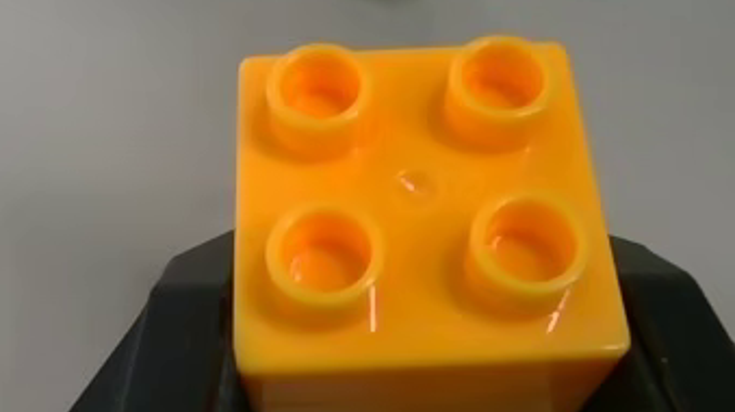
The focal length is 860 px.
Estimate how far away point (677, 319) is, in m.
0.072
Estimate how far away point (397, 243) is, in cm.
7.5
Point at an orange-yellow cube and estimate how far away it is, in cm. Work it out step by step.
Location: (432, 319)
Endpoints: (235, 263), (607, 245)
Size in the image = √((607 - 235)² + (263 - 245)²) = 372 px
Physical size ≈ 3.2 cm
Depth = focal length · physical size / size in the image = 860 · 3.2 / 372 = 7.4 cm
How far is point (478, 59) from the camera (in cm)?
8.2
